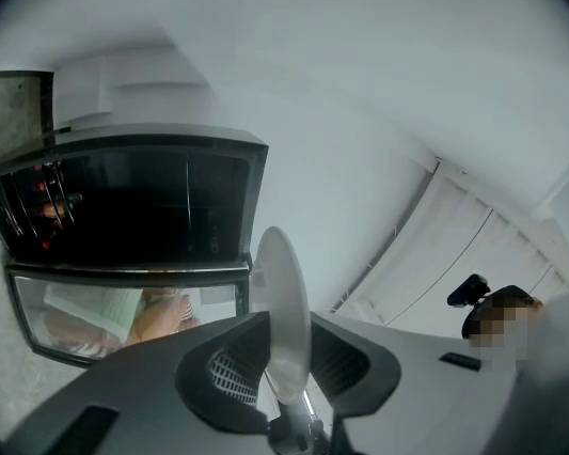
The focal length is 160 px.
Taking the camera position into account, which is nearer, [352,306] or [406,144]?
[406,144]

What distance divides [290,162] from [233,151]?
546 millimetres

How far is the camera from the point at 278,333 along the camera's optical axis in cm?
10.2

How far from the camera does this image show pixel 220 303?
1.452 ft

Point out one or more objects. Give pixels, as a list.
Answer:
- plate (284,313)

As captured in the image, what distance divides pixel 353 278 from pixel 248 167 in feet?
6.33

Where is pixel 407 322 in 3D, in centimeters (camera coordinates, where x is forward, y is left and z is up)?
(133.2, -134.0, -103.0)

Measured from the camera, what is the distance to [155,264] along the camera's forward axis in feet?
1.28

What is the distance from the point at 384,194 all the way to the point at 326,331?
4.308 ft

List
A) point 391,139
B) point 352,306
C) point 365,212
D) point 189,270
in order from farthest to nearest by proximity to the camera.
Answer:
point 352,306
point 365,212
point 391,139
point 189,270

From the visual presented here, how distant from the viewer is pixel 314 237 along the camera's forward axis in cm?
116.9

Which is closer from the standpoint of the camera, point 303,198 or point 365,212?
point 303,198

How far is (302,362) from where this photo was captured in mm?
87

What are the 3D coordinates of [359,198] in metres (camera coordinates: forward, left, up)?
(1.057, -0.522, 0.209)

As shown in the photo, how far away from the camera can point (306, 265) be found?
1.35m

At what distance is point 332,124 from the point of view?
697 mm

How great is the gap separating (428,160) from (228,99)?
4.861 ft

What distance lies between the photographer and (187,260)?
1.402ft
